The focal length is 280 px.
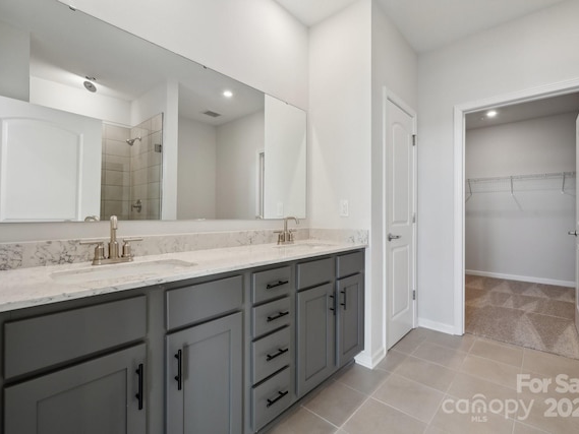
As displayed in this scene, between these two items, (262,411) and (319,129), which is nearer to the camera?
(262,411)

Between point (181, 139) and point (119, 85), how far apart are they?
1.27ft

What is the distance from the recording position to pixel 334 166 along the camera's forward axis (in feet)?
7.47

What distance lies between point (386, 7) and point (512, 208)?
4.04 m

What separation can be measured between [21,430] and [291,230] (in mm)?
1754

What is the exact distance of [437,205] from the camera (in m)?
2.66

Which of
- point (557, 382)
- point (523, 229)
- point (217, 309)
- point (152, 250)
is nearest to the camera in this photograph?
point (217, 309)

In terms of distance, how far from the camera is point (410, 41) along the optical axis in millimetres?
2608

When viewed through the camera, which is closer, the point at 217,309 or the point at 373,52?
the point at 217,309

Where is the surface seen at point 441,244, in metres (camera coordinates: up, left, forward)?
(-0.27, -1.47, 2.63)

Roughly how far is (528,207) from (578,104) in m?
1.55

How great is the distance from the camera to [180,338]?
1.03m

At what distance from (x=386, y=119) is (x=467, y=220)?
148 inches

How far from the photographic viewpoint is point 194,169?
174cm

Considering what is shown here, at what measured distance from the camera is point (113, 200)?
1.39m

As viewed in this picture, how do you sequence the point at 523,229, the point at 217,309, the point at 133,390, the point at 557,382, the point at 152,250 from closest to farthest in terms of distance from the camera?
the point at 133,390, the point at 217,309, the point at 152,250, the point at 557,382, the point at 523,229

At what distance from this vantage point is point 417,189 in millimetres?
2764

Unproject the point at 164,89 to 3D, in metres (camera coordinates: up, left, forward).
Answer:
(0.73, 0.71, 1.59)

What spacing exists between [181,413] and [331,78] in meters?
2.41

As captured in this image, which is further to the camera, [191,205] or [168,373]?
[191,205]

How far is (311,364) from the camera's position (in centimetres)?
161

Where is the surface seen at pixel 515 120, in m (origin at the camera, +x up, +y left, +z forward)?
(1.57, -3.68, 4.39)

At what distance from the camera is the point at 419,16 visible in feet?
7.47
